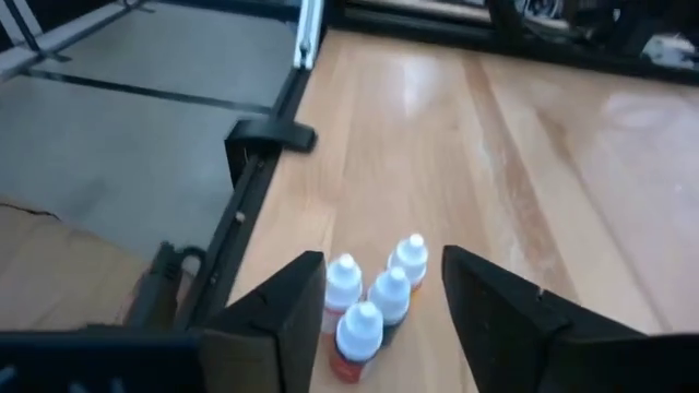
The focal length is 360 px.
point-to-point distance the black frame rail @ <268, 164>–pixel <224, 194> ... 43.7 inches
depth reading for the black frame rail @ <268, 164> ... 9.6 inches
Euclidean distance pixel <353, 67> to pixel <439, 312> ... 10.5 inches
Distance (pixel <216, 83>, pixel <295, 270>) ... 77.3 inches
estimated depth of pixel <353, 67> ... 14.2 inches
